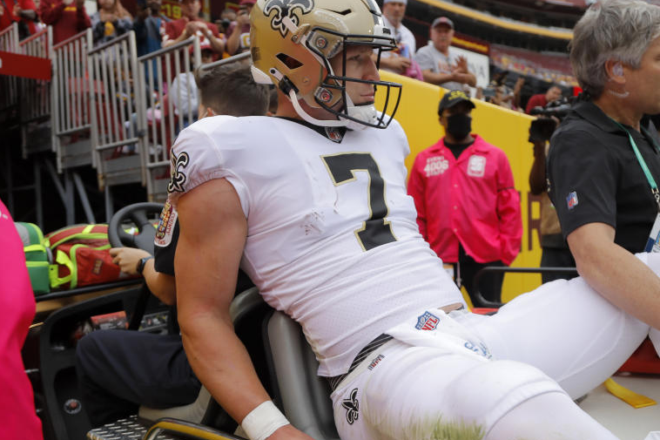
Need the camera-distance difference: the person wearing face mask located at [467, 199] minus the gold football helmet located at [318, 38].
The distance from the camera to the person wearing face mask located at [467, 199] exceeds that to the gold football helmet located at [318, 38] by 7.5 feet.
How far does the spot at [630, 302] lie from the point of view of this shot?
The distance between the lens and the spot at [630, 302] is 6.3 feet.
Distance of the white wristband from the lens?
From the lens, the white wristband is about 5.3 feet away.
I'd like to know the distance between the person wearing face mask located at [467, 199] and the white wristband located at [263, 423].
In the real scene, the person wearing face mask located at [467, 199] and the white wristband located at [263, 423] are separated by 8.4 feet, point to point.
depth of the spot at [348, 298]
The scene depth at the spot at [348, 298] is 5.5 feet.
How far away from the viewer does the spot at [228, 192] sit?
The camera sees the spot at [228, 192] at a depth of 5.6 feet.
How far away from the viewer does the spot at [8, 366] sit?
The spot at [8, 366] has a depth from the camera of 5.0 feet.
